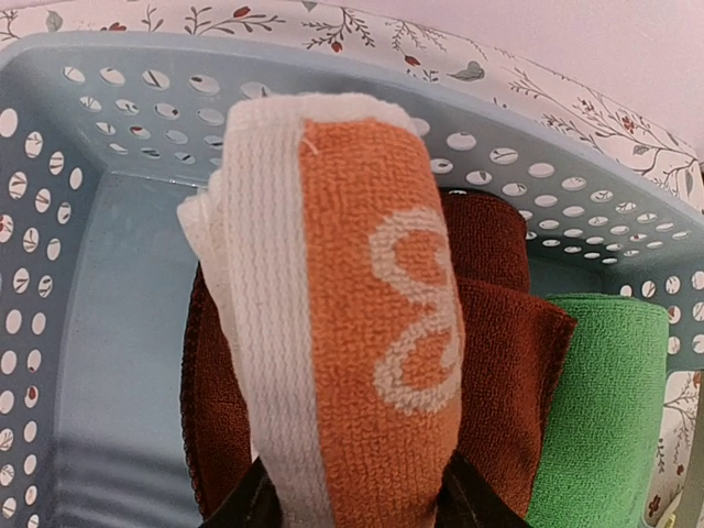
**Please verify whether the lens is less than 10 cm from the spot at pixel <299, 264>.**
Yes

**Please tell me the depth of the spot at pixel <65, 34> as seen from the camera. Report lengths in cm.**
6.8 cm, roughly.

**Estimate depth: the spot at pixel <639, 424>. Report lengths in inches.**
4.2 in.

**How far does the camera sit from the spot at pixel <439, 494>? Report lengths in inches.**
That's 2.8 in.

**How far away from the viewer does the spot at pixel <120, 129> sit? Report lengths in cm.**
I'd estimate 11.0 cm.

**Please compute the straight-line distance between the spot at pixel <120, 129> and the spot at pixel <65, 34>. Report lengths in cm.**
My estimate is 4.4 cm.

